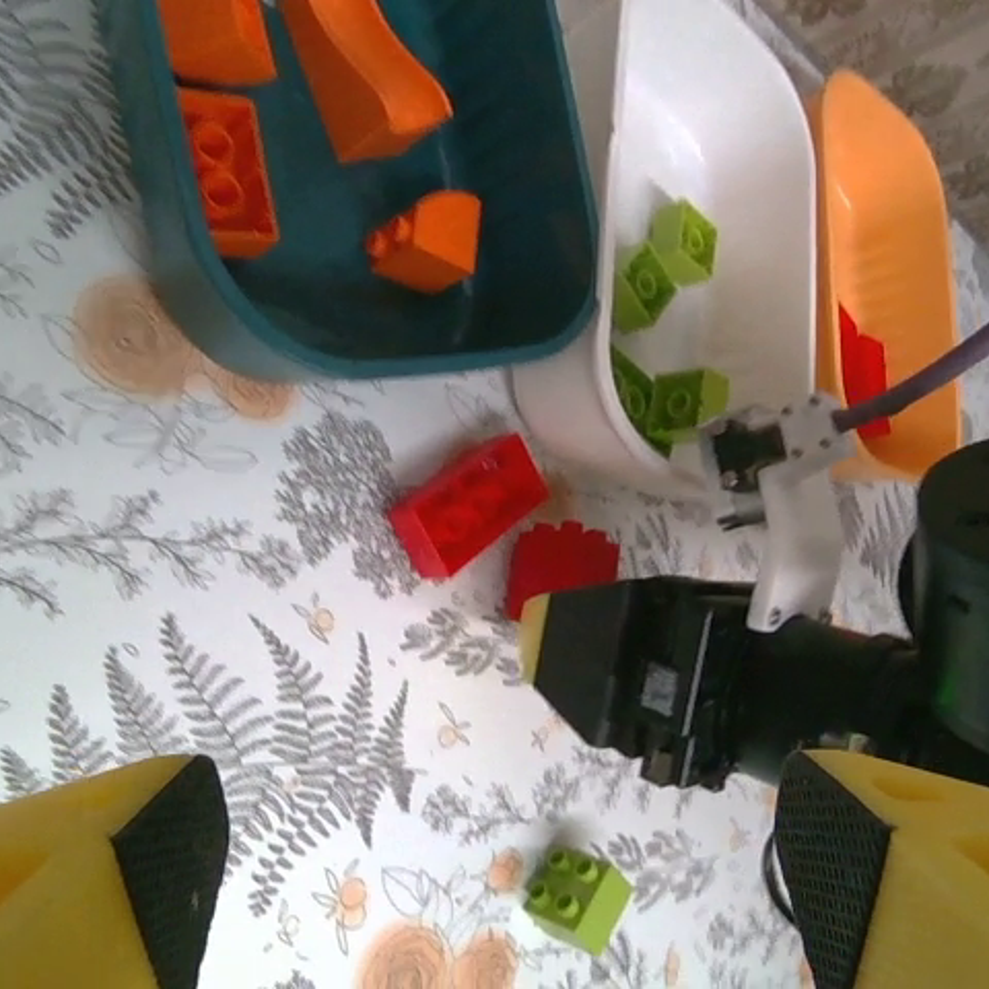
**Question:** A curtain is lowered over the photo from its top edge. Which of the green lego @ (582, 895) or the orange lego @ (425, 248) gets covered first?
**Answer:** The orange lego.

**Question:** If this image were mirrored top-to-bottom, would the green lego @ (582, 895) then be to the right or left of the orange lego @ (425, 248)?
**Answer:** Right.

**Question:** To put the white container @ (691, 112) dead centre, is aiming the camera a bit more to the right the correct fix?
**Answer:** Yes.

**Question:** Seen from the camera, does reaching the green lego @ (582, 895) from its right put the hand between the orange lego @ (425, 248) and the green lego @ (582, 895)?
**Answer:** No.

